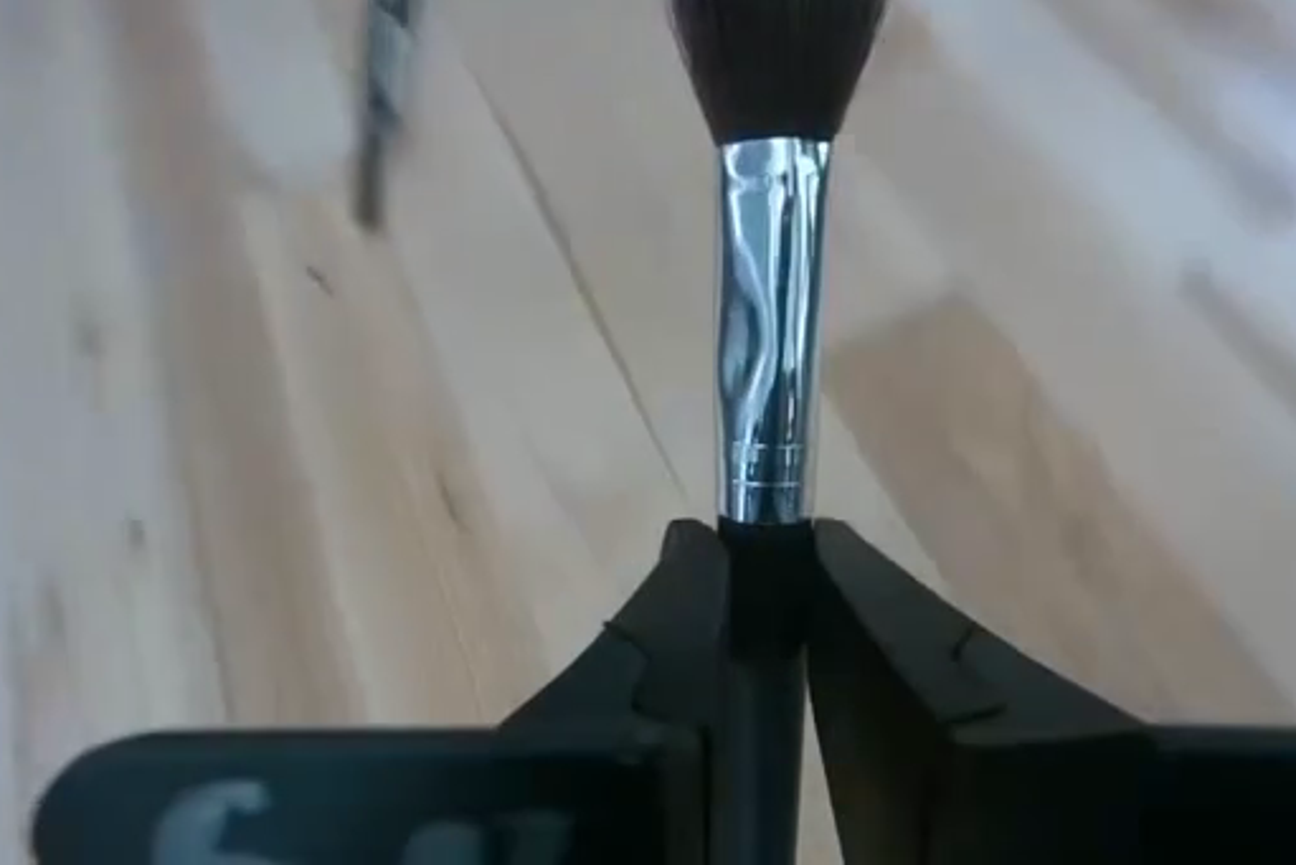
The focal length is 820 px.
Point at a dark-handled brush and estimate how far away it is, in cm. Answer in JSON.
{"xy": [774, 11], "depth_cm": 8.7}
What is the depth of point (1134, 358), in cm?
18.9
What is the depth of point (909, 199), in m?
0.217
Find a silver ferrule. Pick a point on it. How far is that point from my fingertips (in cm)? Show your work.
Where the fingertips would meet: at (773, 559), depth ≈ 11.0 cm
Silver ferrule: at (774, 168), depth ≈ 9.0 cm
Ahead = object depth - fingertip depth = 9.0 - 11.0 = -2.0 cm
Right of the fingertips ≈ -0.2 cm
Down from the fingertips ≈ -4.6 cm
Straight-line distance = √(ahead² + right² + down²) = √((-2.0)² + (-0.2)² + (-4.6)²) = 5.0 cm
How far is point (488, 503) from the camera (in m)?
0.201
